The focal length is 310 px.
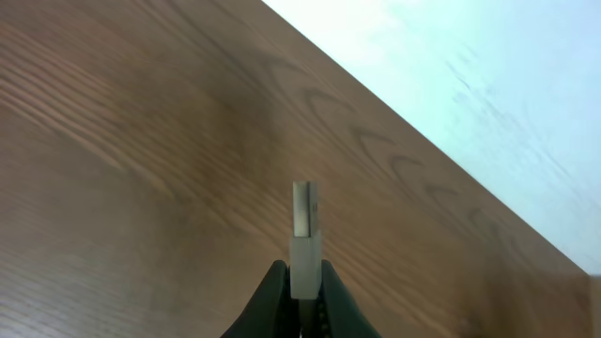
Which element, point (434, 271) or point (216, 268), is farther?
point (434, 271)

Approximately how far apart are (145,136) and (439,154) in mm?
562

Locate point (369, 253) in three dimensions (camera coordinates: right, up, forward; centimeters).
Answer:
(10.8, -13.6, 49.4)

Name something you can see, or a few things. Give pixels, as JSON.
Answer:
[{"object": "white USB plug", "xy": [304, 228]}]

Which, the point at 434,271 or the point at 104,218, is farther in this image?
the point at 434,271

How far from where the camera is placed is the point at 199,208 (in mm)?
376

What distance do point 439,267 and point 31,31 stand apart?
0.69 metres

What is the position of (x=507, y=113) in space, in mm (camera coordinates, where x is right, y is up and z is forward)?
(352, 97, 520)

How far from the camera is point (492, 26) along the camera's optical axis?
0.41 metres

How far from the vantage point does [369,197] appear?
0.52 m

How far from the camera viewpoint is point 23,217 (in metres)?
0.29

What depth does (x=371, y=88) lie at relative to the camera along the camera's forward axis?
1.899 ft

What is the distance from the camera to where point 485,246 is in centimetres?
65.8

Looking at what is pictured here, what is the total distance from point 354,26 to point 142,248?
1.427 feet

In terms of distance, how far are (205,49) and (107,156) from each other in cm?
19.7

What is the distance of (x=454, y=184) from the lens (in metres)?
0.65

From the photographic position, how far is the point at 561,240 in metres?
0.79

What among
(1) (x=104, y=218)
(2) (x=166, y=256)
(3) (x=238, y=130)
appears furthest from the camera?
(3) (x=238, y=130)
